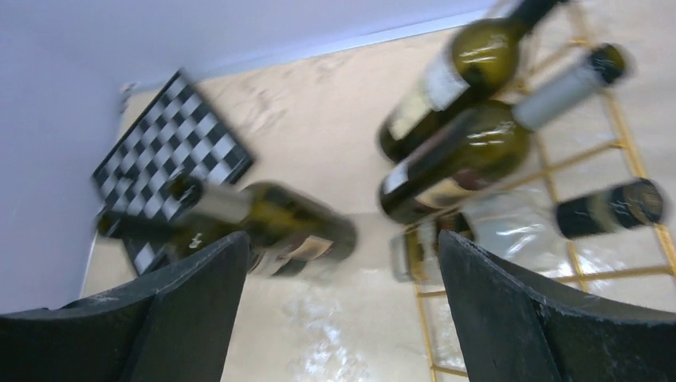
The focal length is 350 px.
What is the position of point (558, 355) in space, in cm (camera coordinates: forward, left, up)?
(6.5, -4.1, -3.0)

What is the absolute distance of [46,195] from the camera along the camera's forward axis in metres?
0.703

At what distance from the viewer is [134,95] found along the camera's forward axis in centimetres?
81.8

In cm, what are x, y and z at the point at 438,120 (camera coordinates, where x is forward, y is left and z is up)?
(36.9, -10.0, 8.0)

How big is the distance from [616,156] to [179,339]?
0.489 m

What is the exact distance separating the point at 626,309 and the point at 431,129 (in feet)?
1.106

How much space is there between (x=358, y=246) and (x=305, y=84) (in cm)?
30.7

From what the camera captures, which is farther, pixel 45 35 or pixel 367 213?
pixel 45 35

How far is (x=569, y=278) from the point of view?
1.239 ft

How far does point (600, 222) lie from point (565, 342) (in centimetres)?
19.5

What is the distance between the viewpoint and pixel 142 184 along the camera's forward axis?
0.687 metres

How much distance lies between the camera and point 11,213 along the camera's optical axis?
65.1 centimetres

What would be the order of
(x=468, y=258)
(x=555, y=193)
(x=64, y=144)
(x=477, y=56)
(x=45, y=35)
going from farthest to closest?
(x=64, y=144) > (x=45, y=35) > (x=555, y=193) > (x=477, y=56) > (x=468, y=258)

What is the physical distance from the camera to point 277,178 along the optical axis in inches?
23.16

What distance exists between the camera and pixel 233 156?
2.007 ft

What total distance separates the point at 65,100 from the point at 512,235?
90.5cm

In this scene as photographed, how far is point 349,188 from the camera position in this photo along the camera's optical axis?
0.533 meters

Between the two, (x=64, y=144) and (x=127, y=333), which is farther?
(x=64, y=144)

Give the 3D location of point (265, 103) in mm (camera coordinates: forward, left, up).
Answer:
(642, 146, 172)

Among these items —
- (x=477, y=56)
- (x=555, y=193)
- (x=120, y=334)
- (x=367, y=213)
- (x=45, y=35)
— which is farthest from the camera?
(x=45, y=35)

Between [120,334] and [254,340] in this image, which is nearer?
[120,334]

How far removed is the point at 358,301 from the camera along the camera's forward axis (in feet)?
1.587
